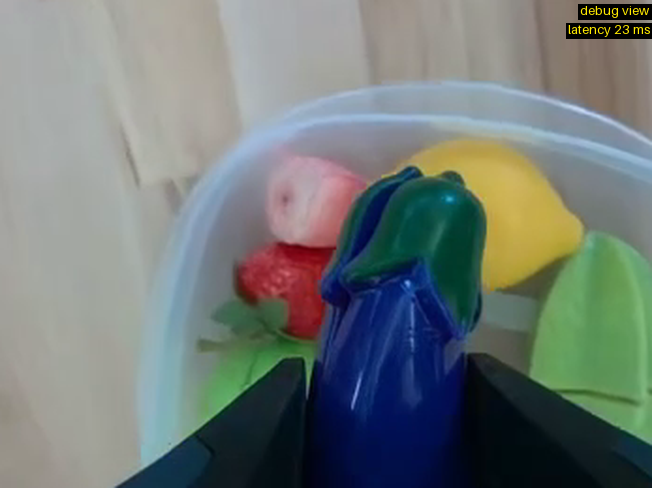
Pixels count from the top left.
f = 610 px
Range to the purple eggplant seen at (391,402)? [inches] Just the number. 3.5
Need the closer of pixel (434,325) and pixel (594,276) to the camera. pixel (434,325)
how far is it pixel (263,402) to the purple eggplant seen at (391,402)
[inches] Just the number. 0.7
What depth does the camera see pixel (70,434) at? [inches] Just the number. 8.9
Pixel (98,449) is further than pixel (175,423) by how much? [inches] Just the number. 1.8
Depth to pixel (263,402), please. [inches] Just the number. 3.3
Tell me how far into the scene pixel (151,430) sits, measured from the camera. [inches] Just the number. 7.0
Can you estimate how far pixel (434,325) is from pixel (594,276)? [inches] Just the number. 4.1
